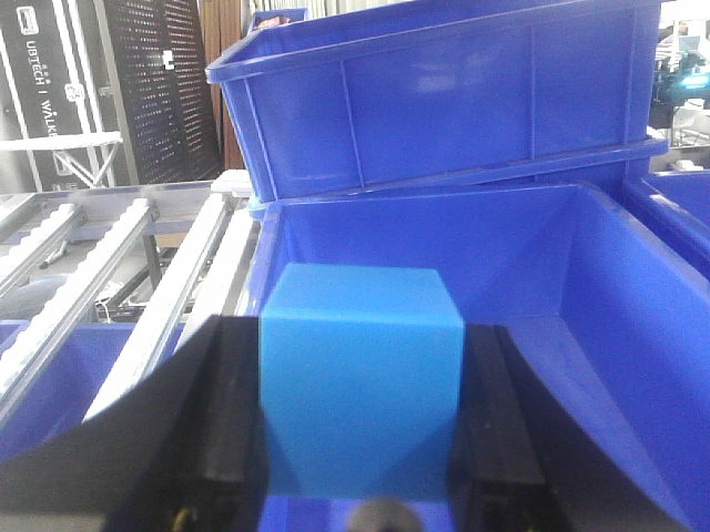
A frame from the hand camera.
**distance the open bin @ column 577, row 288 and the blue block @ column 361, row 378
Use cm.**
It comes to 55.5 centimeters.

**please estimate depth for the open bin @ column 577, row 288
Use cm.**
59.3 centimeters, roughly.

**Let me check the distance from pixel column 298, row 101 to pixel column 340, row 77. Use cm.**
approx 4.9 centimeters

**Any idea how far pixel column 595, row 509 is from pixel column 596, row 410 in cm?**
Just about 51.2 centimeters.

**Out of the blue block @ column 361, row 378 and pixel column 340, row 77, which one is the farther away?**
My answer is pixel column 340, row 77.

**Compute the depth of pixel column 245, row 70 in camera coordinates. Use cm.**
Roughly 54.1 centimeters from the viewpoint.

